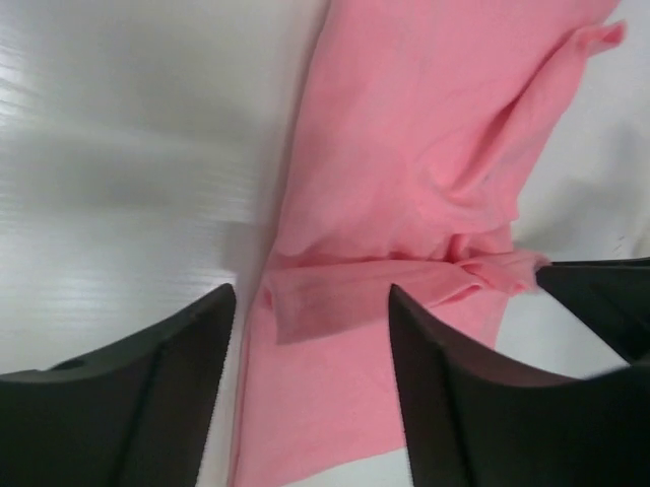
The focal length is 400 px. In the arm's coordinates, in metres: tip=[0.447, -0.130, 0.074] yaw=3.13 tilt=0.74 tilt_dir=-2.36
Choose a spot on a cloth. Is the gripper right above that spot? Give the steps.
Cloth: at (434, 101)
Going straight down, the gripper lands at: (248, 242)
Error right in the picture ≈ 0.100 m
Error up in the picture ≈ 0.065 m
Picture right, in the arm's axes = (cos(yaw), sin(yaw)) = (cos(3.13), sin(3.13)) = (-1.000, 0.012)
Picture up, in the arm's axes = (-sin(yaw), cos(yaw)) = (-0.012, -1.000)
Move = error right · picture right + error up · picture up = 0.100 · (-1.000, 0.012) + 0.065 · (-0.012, -1.000) = (-0.101, -0.064) m
Goal = tip + move = (0.447, -0.130) + (-0.101, -0.064) = (0.346, -0.194) m
Distance to move = √((-0.101)² + (-0.064)²) = 0.120 m
Lined up (within 0.02 m)? 0.120 ≥ 0.02, so no
